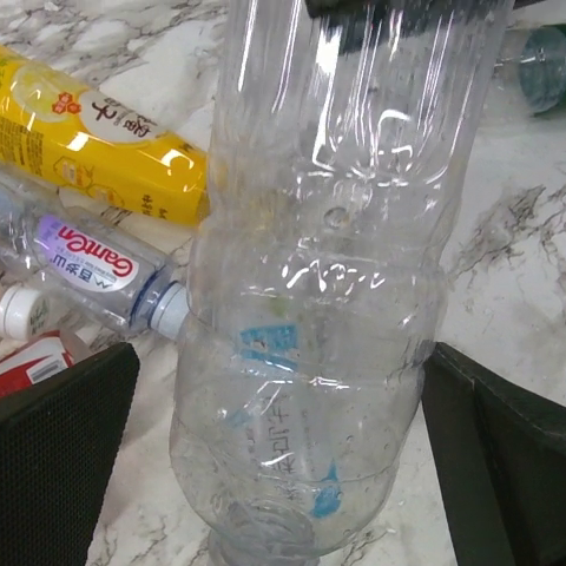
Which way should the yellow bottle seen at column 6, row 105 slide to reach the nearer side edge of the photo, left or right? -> left
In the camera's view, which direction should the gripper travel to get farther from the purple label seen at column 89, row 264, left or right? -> right
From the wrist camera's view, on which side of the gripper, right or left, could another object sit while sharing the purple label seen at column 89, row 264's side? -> left
